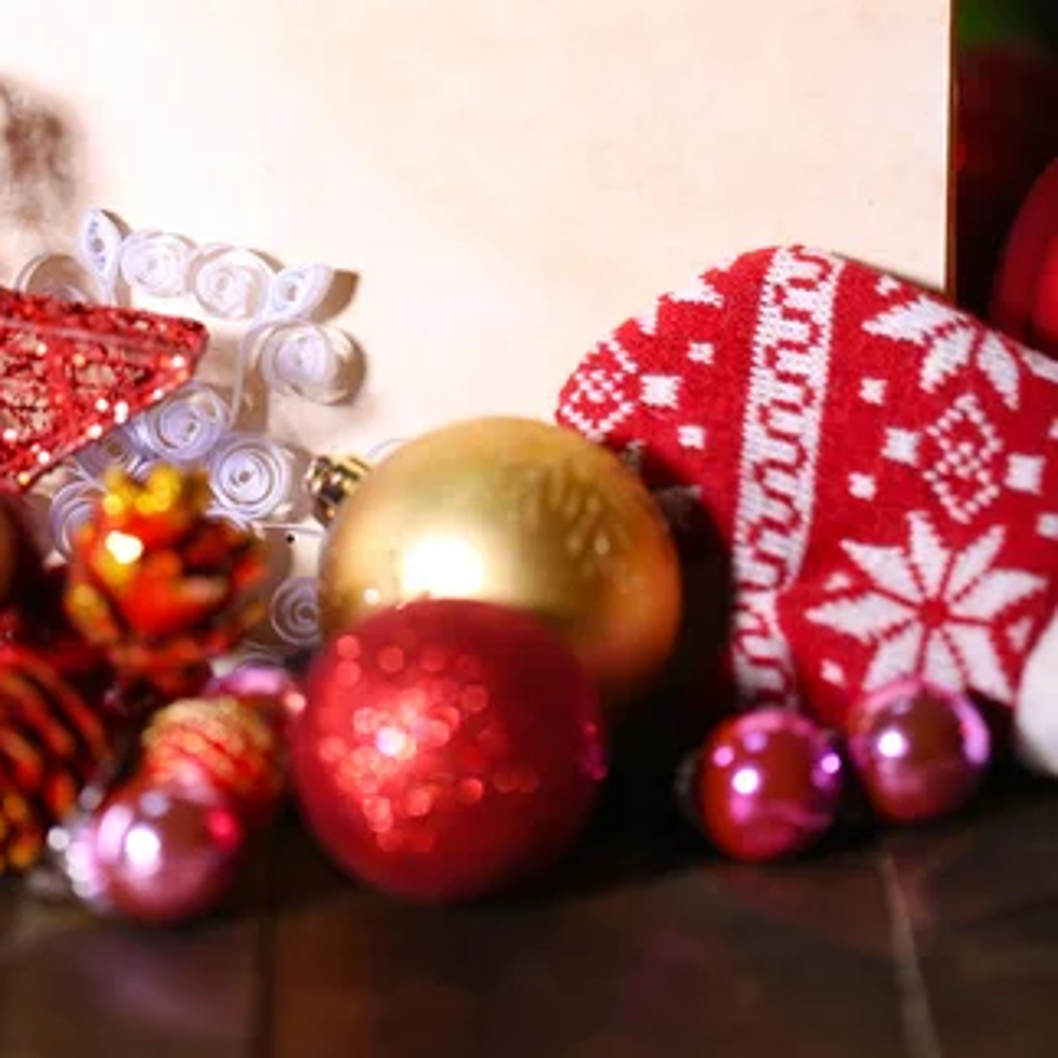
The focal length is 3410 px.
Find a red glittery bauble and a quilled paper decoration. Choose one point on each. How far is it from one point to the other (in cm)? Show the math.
Red glittery bauble: pixel (447, 748), depth ≈ 53.9 cm
Quilled paper decoration: pixel (217, 397), depth ≈ 66.7 cm
Difference across the image ≈ 6.2 cm
Depth difference = 66.7 - 53.9 = 12.8 cm
Distance = √(difference across the image² + depth difference²) = √(6.2² + 12.8²) = 14.2 cm
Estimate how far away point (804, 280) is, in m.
0.64
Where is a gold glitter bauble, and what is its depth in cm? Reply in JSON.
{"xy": [509, 542], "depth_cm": 58.5}
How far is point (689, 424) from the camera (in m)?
0.63
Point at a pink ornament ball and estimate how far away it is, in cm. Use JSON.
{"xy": [155, 856], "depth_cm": 53.6}
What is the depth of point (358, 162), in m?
0.67
